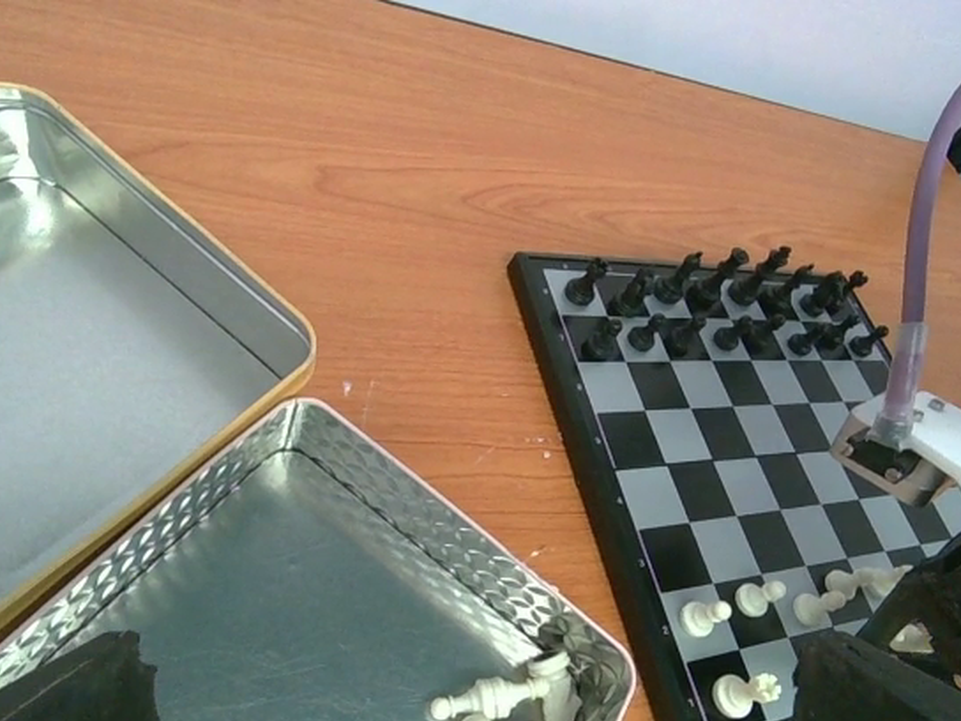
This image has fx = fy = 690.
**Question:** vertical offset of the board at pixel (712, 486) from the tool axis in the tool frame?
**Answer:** Down by 10.9 cm

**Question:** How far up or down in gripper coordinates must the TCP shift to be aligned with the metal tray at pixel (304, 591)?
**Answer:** Down by 10.4 cm

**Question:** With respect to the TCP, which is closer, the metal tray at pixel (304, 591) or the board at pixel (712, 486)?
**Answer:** The metal tray

